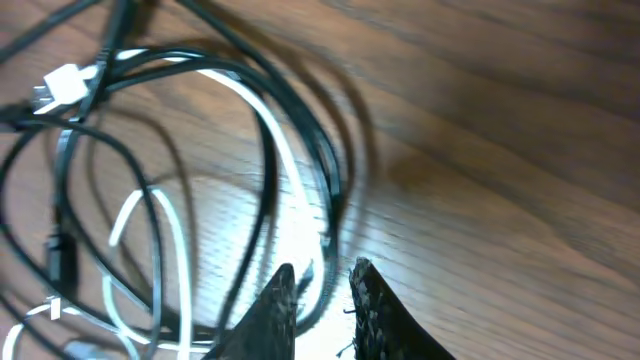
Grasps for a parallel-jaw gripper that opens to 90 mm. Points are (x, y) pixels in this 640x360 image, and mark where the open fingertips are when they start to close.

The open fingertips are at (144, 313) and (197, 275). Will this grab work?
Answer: Yes

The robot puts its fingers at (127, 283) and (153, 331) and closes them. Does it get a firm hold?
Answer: No

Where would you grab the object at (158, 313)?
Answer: [[148, 293], [192, 298]]

